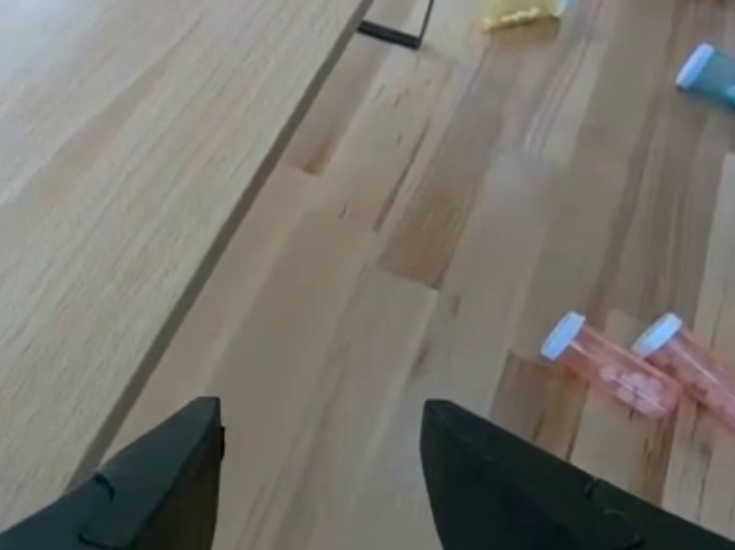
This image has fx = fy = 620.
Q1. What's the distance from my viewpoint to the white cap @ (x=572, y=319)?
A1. 31 cm.

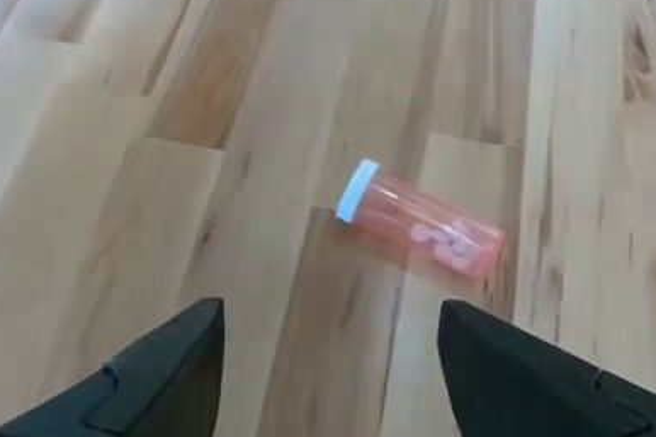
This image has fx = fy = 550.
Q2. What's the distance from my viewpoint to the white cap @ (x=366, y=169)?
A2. 21 cm.

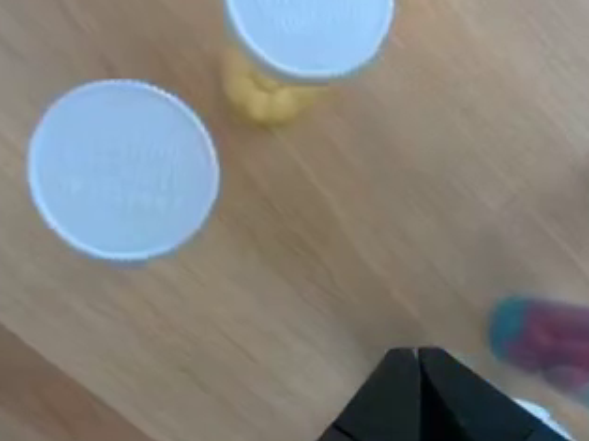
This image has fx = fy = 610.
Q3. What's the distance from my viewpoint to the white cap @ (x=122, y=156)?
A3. 9 cm.

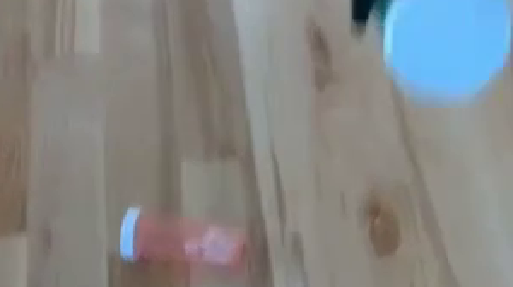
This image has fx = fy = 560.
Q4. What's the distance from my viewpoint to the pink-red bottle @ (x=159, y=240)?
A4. 30 cm.

